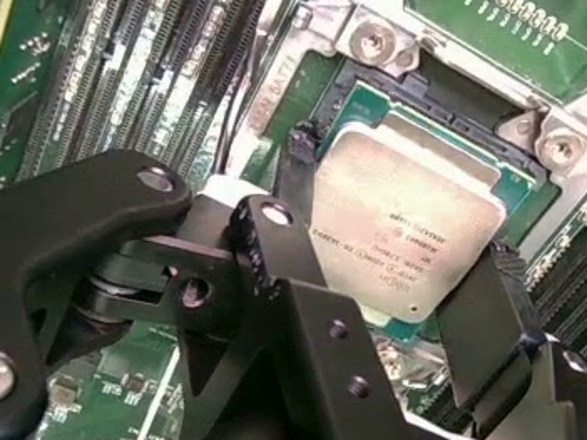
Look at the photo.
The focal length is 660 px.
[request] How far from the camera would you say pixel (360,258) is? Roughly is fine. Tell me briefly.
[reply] I'd estimate 15 cm.
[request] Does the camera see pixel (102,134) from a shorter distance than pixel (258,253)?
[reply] no
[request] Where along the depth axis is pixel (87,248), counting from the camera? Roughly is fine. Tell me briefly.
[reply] Looks like 9 cm.
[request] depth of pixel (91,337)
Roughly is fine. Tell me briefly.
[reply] Looks like 10 cm.
